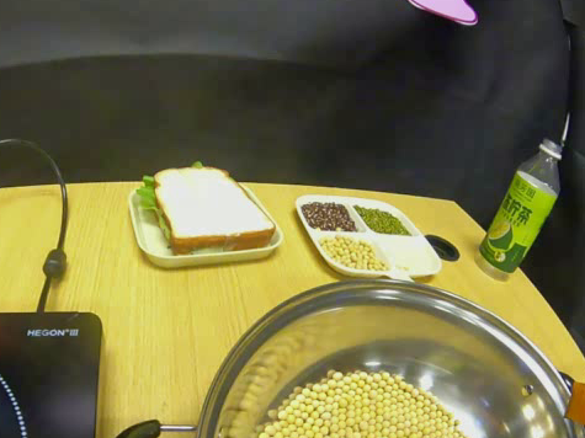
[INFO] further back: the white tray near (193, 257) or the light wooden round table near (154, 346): The white tray.
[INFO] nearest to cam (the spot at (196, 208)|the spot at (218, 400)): The spot at (218, 400).
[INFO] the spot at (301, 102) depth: 57.5 cm.
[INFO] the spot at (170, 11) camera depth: 45.2 cm.
